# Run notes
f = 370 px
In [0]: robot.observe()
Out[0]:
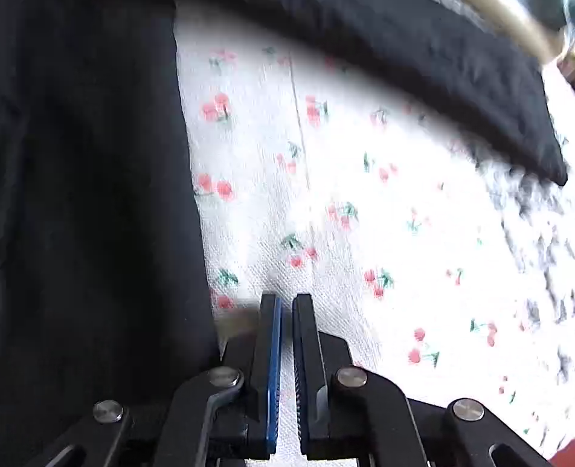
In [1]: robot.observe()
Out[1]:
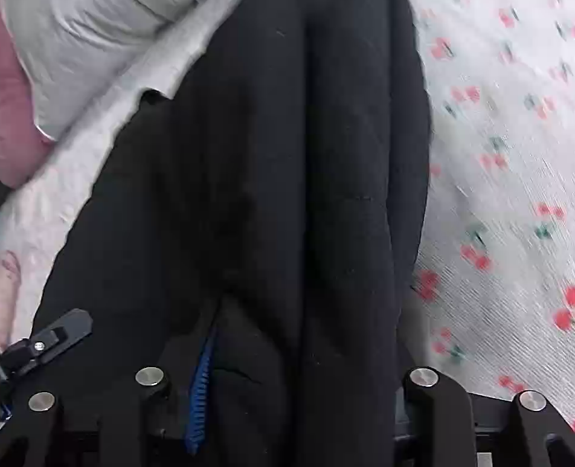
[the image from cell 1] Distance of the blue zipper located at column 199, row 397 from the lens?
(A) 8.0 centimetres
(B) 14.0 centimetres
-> A
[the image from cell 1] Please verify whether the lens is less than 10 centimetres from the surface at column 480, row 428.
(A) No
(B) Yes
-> B
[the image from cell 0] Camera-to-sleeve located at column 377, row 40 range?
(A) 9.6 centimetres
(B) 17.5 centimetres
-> B
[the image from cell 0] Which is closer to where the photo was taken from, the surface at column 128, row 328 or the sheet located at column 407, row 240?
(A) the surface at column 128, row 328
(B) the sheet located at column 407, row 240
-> A
